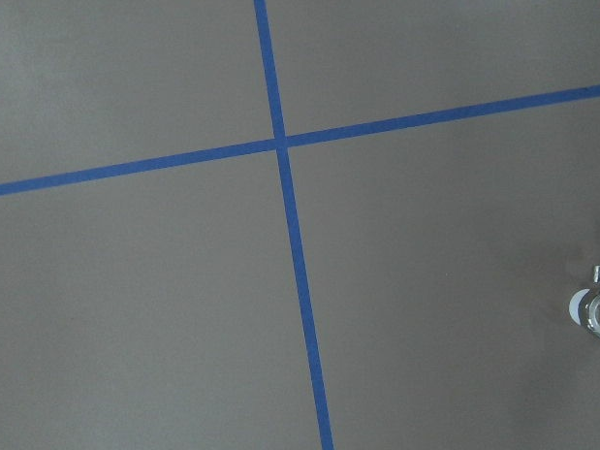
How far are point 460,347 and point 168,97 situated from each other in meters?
0.34

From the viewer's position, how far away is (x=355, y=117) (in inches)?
15.75

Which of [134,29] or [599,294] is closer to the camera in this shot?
[599,294]

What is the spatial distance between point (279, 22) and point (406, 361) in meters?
0.32

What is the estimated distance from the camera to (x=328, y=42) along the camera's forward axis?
401mm

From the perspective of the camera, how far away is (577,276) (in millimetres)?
393

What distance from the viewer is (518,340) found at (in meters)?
0.39

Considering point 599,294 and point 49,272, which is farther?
point 49,272

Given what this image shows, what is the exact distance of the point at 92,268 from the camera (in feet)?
1.33

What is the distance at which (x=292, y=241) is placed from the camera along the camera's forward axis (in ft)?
1.32

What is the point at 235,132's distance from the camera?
15.88 inches

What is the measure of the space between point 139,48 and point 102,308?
238 mm

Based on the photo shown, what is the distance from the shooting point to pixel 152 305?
0.41 m

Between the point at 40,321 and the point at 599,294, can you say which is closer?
the point at 599,294

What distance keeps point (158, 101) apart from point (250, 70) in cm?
8.8

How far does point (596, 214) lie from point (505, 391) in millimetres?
174

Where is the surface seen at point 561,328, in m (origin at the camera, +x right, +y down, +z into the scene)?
(0.229, 0.090, 0.393)

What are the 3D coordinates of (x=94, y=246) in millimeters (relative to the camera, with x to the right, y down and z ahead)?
(-186, 20, 407)

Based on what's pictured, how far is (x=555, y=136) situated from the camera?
0.39 metres

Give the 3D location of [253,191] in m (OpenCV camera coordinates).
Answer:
(-0.042, -0.030, 0.402)

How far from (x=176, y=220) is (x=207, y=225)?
0.03 m
